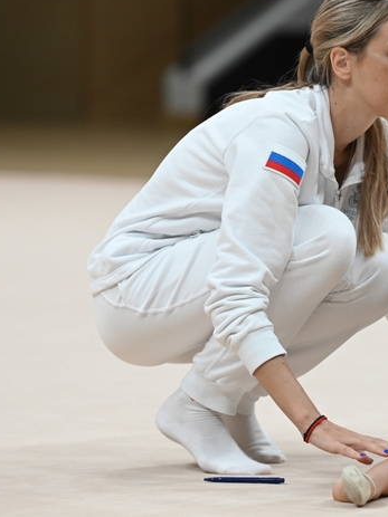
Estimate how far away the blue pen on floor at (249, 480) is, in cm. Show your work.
Edges: (203, 479), (285, 480)
True span ≈ 13.8 cm
Span in pixels = √((285 − 203)² + (480 − 479)²) = 82 px
Focal length ≈ 2680 px
Depth = focal length × true span ÷ span in pixels = 2680 × 13.8 ÷ 82 = 451.0 cm
